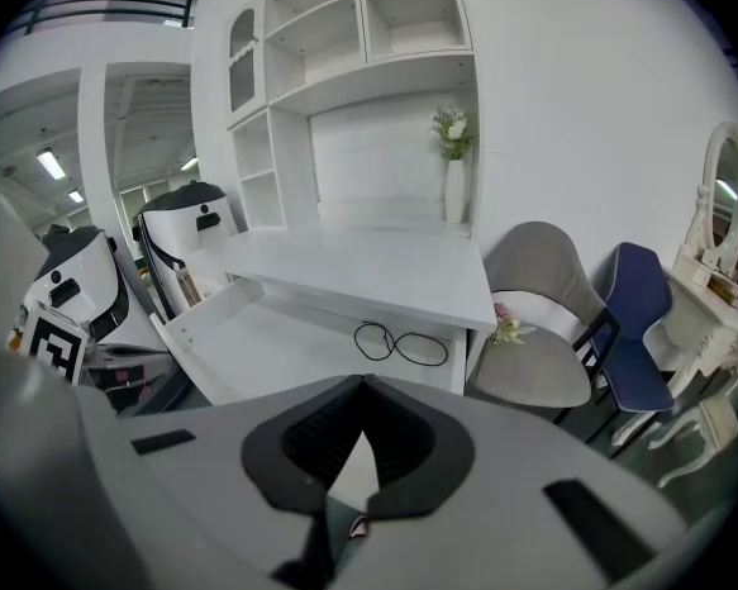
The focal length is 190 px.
Operator: Camera distance of the drawer at (x=271, y=342)? Reply in plain English.
Robot: Roughly 37.7 centimetres from the viewpoint.
Operator: Camera distance of the surface at (x=382, y=244)? Reply in plain English.
Robot: Roughly 47.6 centimetres from the viewpoint.
Operator: Camera distance of the surface at (x=243, y=137)? Reply in plain English.
Robot: Roughly 63.0 centimetres from the viewpoint.
